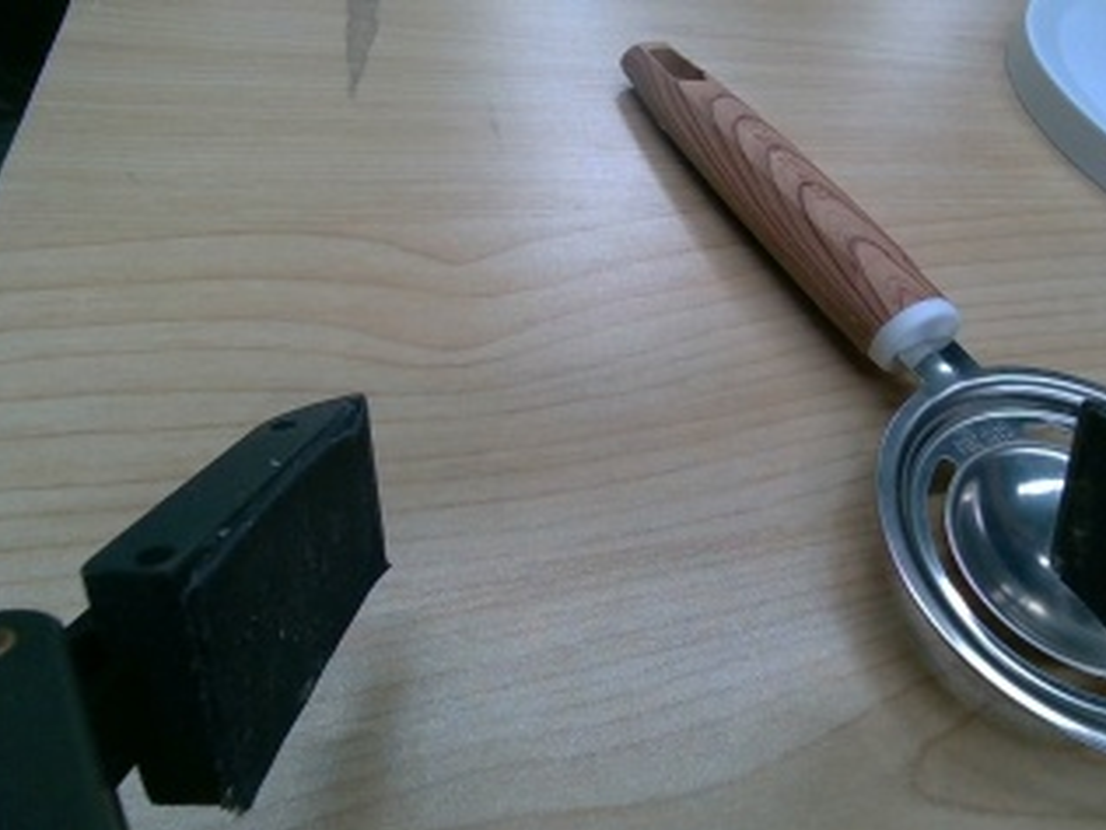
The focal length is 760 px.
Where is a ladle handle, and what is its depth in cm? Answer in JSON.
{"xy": [834, 250], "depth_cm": 15.5}
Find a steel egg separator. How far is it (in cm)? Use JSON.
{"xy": [971, 457], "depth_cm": 13.7}
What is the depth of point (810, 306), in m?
0.170
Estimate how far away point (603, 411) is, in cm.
14.4
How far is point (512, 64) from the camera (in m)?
0.215
